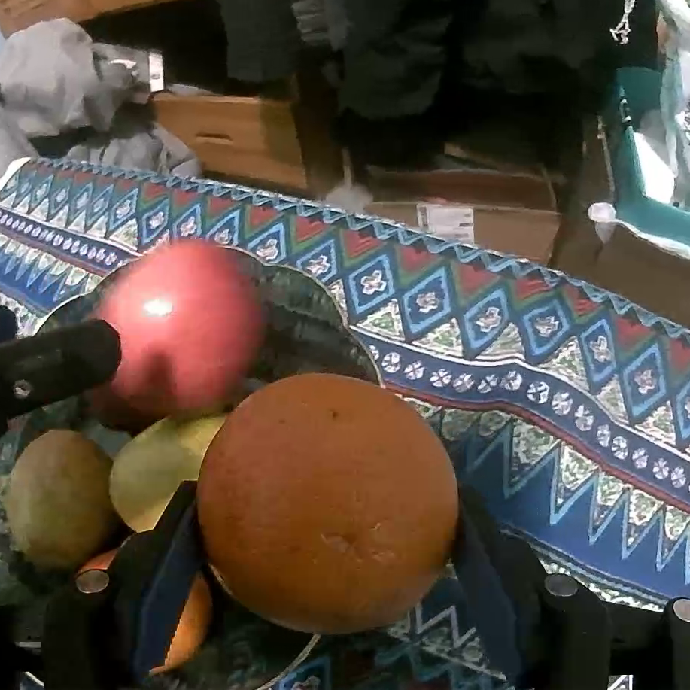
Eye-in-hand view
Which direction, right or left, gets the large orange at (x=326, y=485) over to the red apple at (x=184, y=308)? Left
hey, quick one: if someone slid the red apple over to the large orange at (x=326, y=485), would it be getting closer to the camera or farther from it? Closer
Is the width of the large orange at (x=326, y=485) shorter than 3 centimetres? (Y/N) N
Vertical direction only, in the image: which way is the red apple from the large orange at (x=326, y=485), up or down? Up
